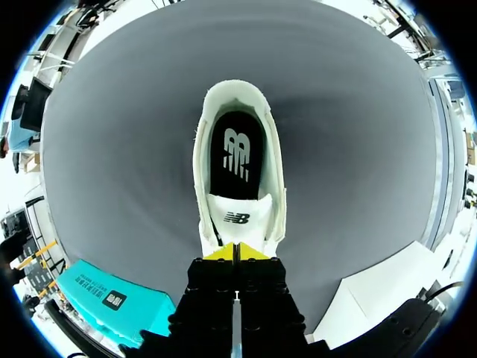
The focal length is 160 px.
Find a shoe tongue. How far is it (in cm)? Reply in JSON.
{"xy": [241, 220], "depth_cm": 12.6}
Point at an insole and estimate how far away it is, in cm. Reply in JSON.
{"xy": [237, 137], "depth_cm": 16.6}
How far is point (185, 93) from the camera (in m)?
0.199
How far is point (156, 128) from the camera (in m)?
0.210
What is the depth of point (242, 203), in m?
0.128
